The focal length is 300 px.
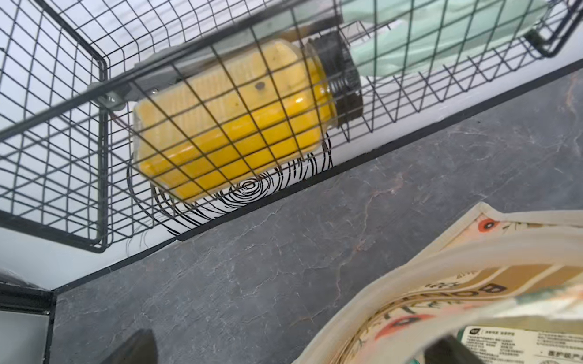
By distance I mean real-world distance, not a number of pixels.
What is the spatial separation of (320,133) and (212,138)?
5.0 centimetres

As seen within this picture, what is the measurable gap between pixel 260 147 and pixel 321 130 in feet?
0.099

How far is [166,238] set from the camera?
53.1 cm

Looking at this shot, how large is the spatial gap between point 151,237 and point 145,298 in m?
0.096

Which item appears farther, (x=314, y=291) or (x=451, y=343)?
(x=314, y=291)

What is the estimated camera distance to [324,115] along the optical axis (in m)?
0.135

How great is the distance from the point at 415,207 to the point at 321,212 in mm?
135

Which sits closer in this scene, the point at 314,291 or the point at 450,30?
the point at 450,30

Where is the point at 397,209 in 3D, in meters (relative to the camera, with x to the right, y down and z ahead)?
(0.154, 0.038, 0.429)

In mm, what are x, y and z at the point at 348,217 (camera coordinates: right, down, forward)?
(86, 50, 444)

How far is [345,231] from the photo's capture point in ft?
1.435

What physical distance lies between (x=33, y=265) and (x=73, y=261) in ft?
0.191

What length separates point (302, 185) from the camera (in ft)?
1.679

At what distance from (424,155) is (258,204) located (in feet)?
0.927

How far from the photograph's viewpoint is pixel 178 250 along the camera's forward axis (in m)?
0.500

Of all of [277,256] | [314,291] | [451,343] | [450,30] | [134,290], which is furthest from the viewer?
[134,290]

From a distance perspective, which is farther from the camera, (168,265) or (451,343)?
(168,265)

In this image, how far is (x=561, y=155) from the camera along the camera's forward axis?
401 millimetres

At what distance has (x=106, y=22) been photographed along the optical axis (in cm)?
21.6

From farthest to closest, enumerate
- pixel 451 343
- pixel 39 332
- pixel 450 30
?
pixel 39 332 → pixel 450 30 → pixel 451 343

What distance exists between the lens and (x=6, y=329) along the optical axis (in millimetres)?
495

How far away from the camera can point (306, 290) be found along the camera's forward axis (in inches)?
16.39

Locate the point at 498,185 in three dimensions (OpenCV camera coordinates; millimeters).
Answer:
(286, 4, 407)
